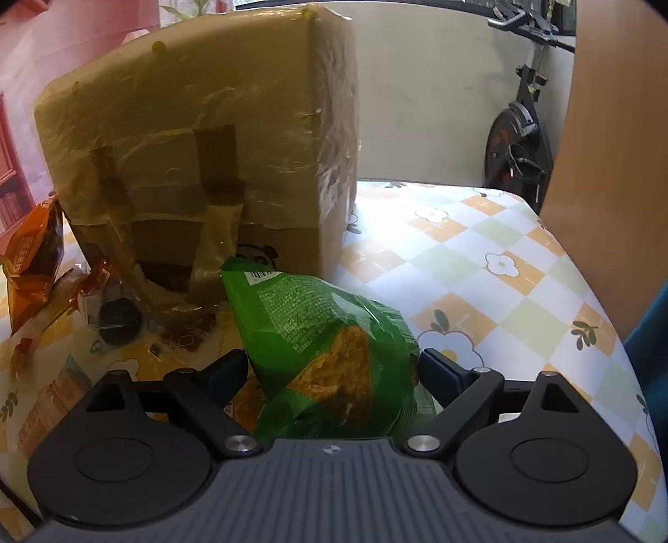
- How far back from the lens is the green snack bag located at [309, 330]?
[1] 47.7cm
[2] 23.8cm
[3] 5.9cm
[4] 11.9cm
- 4
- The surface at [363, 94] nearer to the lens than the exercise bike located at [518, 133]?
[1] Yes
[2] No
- 2
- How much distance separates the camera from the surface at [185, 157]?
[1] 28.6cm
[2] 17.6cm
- 2
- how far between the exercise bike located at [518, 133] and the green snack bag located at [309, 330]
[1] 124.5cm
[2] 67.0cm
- 1
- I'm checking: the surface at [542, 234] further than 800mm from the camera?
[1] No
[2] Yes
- 1
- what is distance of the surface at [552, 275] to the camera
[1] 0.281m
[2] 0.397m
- 1
